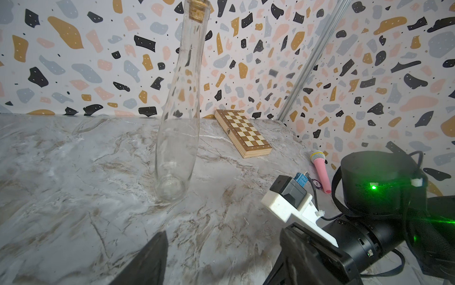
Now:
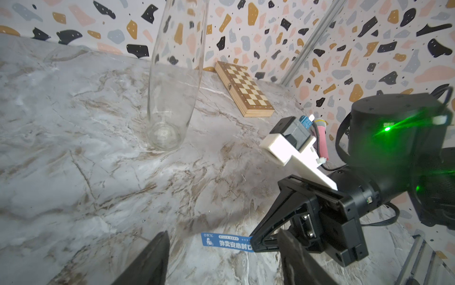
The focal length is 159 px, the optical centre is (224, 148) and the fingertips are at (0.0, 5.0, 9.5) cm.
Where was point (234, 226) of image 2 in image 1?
[239, 275]
